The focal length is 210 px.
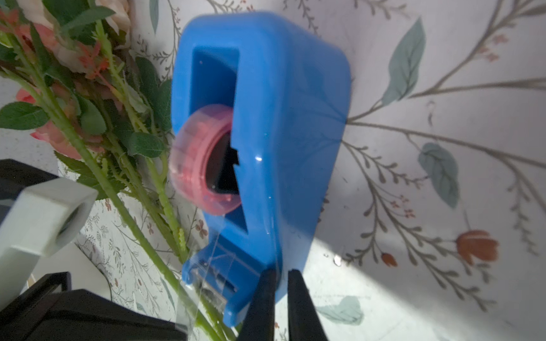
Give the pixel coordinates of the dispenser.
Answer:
(286,123)

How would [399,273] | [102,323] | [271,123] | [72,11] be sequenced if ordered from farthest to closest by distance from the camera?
[72,11], [102,323], [399,273], [271,123]

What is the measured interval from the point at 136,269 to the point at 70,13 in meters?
0.24

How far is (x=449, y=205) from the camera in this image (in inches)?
3.03

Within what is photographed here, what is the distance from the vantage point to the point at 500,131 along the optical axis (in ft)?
0.22

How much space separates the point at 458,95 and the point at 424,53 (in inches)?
0.72

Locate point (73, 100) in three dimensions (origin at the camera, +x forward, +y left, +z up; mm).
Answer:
(175, 158, 52)

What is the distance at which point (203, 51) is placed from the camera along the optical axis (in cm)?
8.2

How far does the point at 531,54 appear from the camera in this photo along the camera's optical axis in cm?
5.9

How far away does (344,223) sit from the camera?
102mm

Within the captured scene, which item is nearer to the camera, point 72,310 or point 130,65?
point 72,310

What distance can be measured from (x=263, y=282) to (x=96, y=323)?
11.3 centimetres

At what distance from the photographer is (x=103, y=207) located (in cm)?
29.9

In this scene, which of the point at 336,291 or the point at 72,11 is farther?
the point at 72,11

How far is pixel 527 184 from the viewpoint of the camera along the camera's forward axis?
64 millimetres

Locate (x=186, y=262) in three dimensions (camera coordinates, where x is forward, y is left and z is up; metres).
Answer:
(0.107, 0.041, -0.041)

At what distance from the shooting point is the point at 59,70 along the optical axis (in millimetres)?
174

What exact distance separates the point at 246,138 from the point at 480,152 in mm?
79
